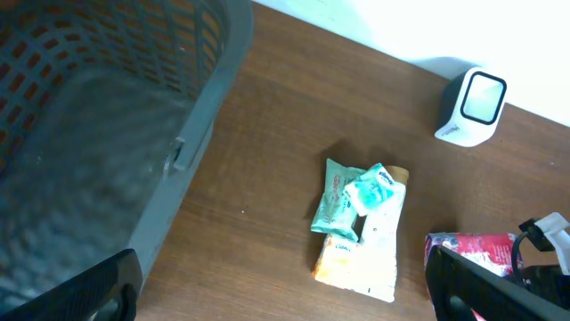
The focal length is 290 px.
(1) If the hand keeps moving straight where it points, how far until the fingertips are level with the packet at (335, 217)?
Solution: 30 centimeters
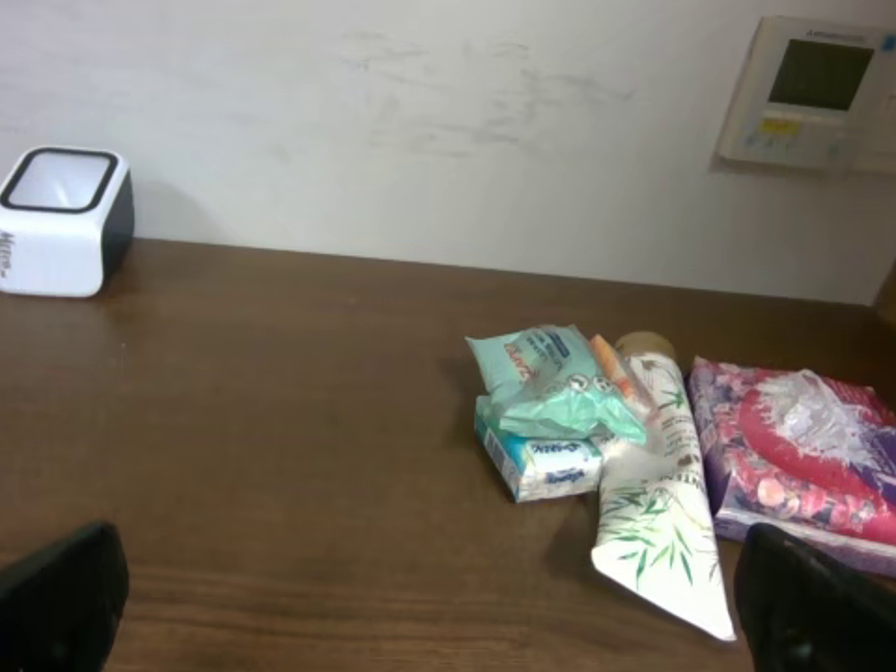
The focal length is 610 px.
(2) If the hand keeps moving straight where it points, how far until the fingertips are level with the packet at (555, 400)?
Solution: 22 centimeters
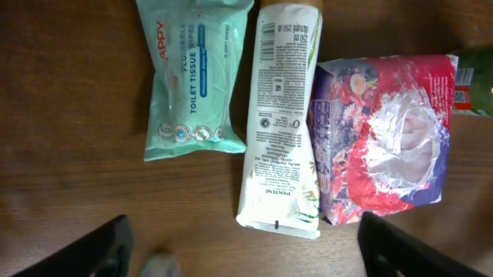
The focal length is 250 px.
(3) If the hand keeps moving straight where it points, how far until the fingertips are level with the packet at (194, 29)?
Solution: 11 centimeters
